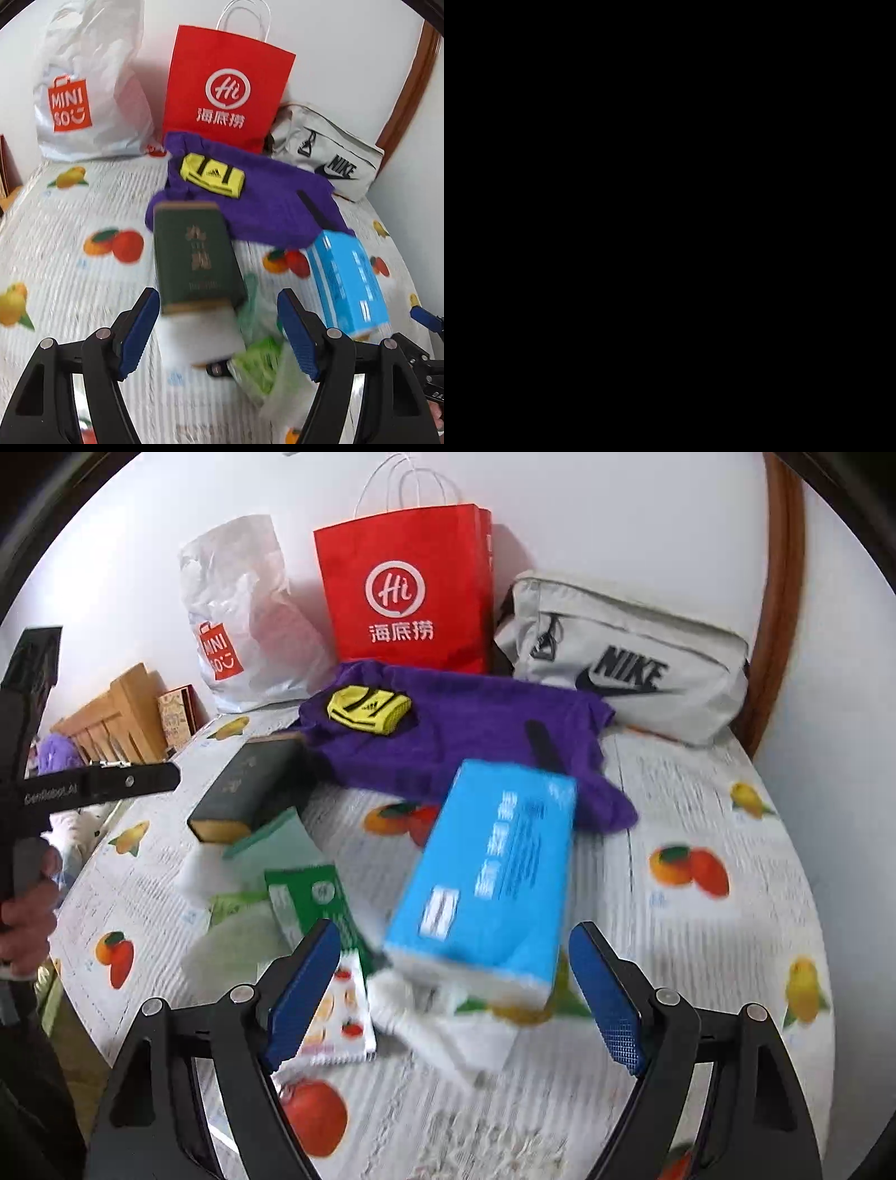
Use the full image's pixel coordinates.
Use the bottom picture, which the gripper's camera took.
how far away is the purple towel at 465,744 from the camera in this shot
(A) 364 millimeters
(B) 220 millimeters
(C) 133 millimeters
A
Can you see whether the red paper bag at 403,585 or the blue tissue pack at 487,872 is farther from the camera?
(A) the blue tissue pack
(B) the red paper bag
B
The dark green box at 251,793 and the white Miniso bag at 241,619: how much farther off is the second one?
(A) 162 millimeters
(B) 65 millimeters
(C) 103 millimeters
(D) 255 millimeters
C
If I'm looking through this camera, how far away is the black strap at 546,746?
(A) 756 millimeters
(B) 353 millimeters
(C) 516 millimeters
B
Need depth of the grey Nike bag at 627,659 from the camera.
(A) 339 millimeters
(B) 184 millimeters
A
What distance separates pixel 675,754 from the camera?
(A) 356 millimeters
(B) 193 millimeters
A
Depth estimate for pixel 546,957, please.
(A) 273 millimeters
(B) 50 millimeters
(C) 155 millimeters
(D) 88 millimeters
C
